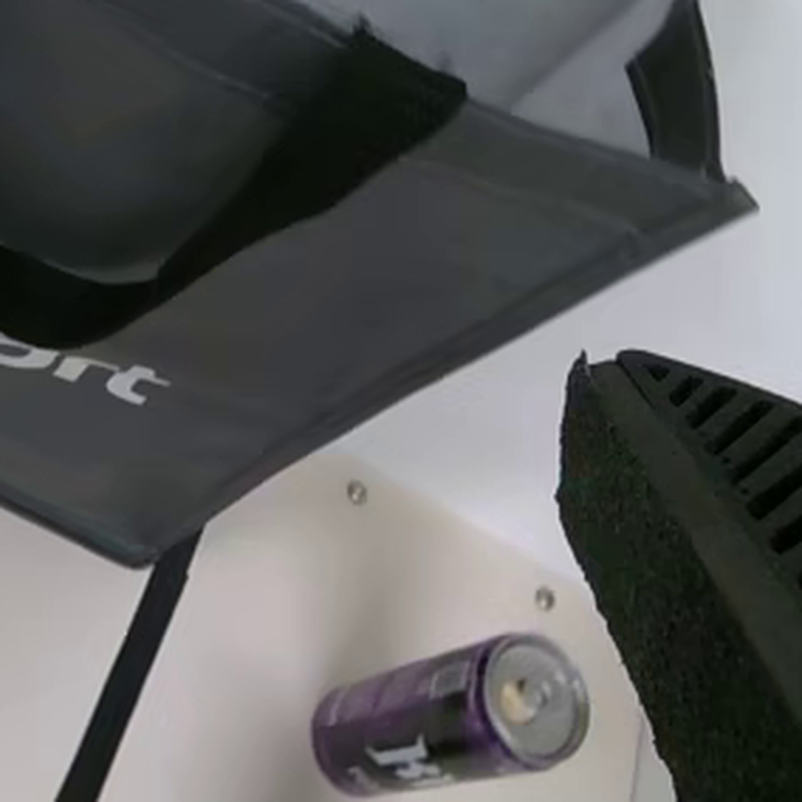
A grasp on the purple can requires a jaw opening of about 53 millimetres.
